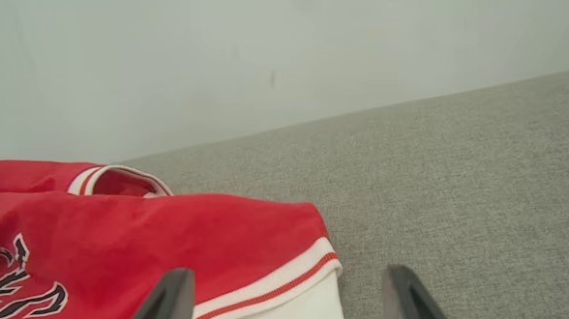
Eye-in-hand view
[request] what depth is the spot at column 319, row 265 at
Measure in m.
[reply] The camera is 0.196 metres from the spot at column 319, row 265.
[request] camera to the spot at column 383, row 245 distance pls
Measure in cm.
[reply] It's roughly 22.0 centimetres from the lens.
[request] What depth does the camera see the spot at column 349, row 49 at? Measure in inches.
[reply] It's roughly 19.9 inches from the lens.
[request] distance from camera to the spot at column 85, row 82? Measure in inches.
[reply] Around 22.1 inches.
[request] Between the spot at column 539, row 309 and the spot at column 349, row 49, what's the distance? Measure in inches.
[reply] My estimate is 14.9 inches.
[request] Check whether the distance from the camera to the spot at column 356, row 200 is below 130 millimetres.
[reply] No
